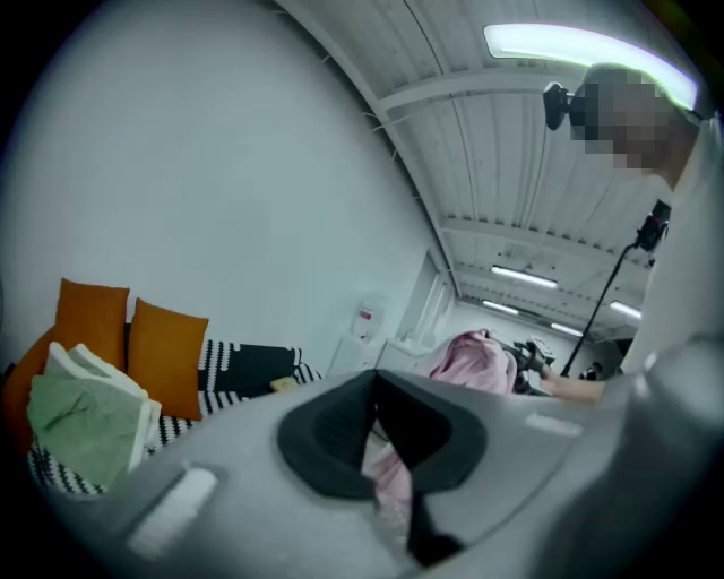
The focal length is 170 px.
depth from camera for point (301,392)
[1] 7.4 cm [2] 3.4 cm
1

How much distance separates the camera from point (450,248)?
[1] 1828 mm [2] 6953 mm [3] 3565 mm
3

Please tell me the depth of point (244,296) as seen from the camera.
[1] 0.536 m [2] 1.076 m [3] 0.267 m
2

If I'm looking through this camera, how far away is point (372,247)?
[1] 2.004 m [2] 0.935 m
1

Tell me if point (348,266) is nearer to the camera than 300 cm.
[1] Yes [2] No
1

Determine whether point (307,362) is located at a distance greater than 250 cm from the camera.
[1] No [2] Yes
1

